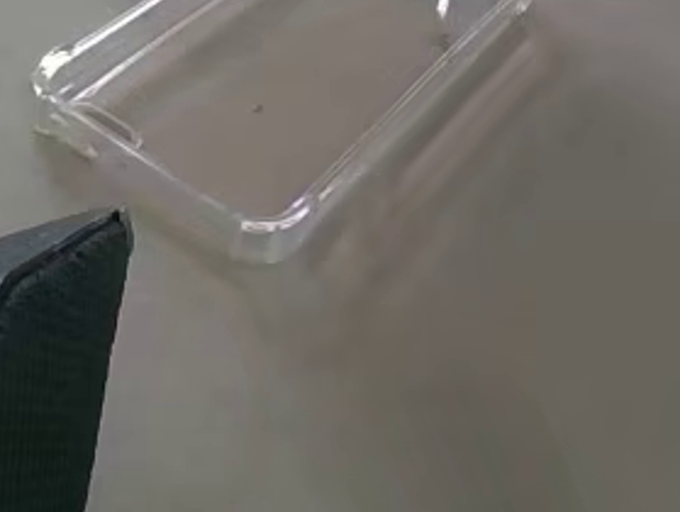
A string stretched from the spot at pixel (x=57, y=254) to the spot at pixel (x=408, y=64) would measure 0.139 m.
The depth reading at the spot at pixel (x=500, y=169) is 0.201 m.
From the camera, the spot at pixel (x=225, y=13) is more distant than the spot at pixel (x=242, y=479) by 0.064 m.
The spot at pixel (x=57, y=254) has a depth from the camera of 0.085 m.
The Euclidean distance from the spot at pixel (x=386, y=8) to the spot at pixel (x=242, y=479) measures 0.120 m.
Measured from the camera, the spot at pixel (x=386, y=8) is 0.221 m away.
